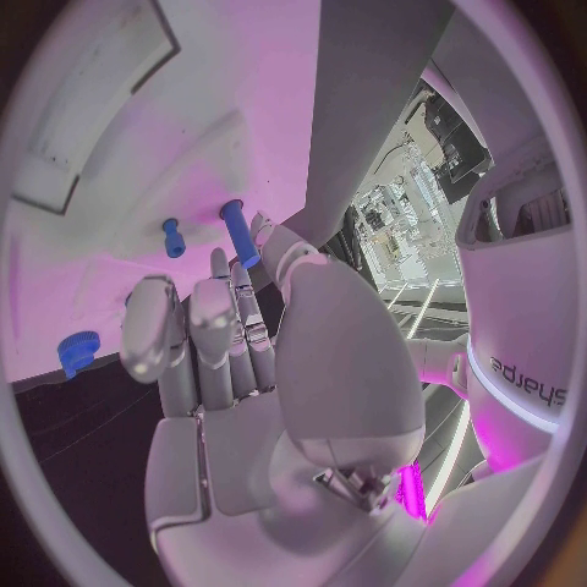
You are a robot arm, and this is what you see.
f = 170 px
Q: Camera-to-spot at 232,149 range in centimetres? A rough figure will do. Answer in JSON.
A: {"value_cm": 9}
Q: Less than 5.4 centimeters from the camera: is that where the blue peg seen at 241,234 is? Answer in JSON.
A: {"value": false}
